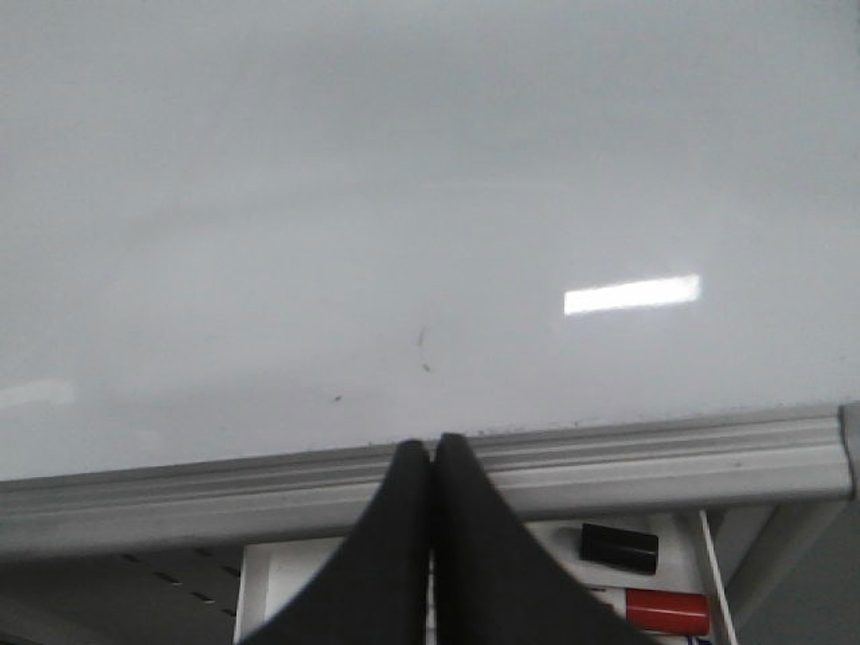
Operator: need to line up on the black cap at [628, 550], how much each way
A) 8.4 cm left, then 12.5 cm up
B) 8.4 cm left, then 12.5 cm down
C) 8.4 cm right, then 12.5 cm down
D) 8.4 cm right, then 12.5 cm up
Robot: C) 8.4 cm right, then 12.5 cm down
Operator: How far across, left or right, is the marker at [669, 612] from the jaws?
A) 9.6 cm right
B) 9.6 cm left
Robot: A) 9.6 cm right
Operator: Given the gripper's current pointing direction, how far ahead of the fingertips is the black cap at [628, 550]?
A) 19.0 cm
B) 12.9 cm
Robot: B) 12.9 cm
Operator: What vertical offset, in the gripper frame, lies between the marker at [669, 612] and the gripper's approach axis?
A) 13.8 cm up
B) 13.8 cm down
Robot: B) 13.8 cm down
Operator: With 20 cm more along my pointing direction, would I still be short of the marker at [669, 612]?
A) Yes
B) No
Robot: B) No
